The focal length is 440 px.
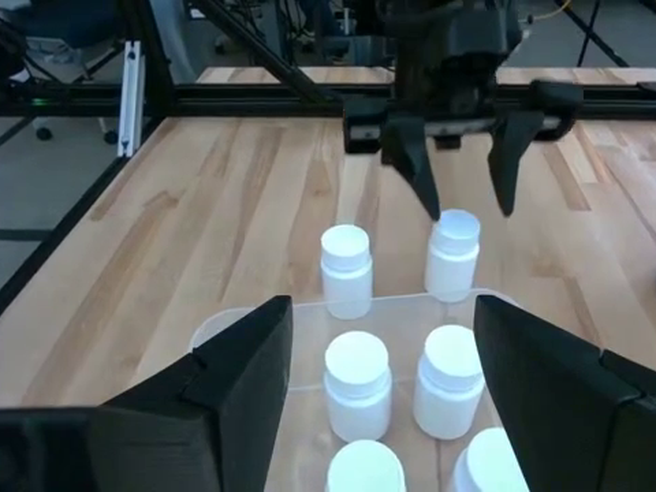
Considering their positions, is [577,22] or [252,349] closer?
[252,349]

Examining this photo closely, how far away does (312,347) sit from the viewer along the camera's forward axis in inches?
13.64

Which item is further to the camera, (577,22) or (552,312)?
(577,22)

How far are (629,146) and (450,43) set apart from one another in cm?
37.8

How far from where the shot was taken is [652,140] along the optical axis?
21.16 inches

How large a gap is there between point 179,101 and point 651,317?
624 mm

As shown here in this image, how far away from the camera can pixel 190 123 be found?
63.6 cm

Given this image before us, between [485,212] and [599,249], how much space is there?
0.111 meters

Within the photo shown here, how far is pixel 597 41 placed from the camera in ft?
9.777

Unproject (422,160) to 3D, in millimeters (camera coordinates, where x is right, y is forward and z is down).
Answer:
(71, 328, -64)

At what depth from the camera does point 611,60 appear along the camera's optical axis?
2819mm

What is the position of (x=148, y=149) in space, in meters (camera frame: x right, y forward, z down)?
(-0.233, 0.591, -0.125)

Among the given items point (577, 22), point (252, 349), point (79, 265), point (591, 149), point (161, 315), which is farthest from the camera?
point (577, 22)

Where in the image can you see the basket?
(224, 325)

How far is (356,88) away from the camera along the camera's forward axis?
64.7 centimetres

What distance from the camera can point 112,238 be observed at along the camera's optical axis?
46.1 centimetres

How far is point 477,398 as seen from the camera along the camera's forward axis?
25.5 centimetres

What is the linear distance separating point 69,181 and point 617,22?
3.901 metres
